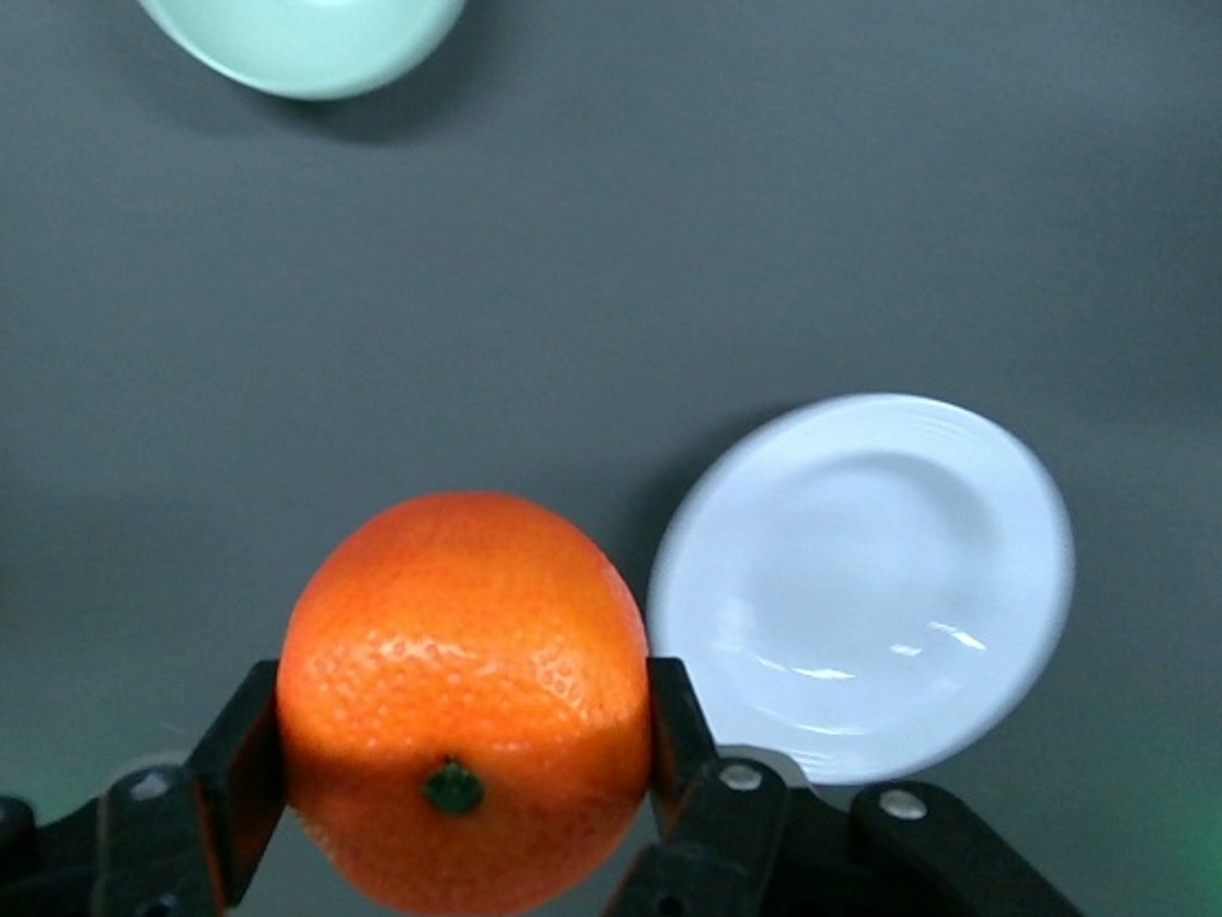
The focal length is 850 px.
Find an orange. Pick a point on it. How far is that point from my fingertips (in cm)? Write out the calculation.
Where the fingertips would meet: pixel (472, 734), depth ≈ 16.4 cm
Orange: pixel (467, 700), depth ≈ 12.4 cm
Forward = object depth - fingertip depth = 12.4 - 16.4 = -4.0 cm
Right of the fingertips ≈ 0.2 cm
Down from the fingertips ≈ -2.0 cm
Straight-line distance = sqrt(forward^2 + right^2 + down^2) = sqrt((-4.0)^2 + 0.2^2 + (-2.0)^2) = 4.5 cm
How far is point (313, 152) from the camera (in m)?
0.392
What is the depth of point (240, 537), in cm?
43.3
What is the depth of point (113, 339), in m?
0.404
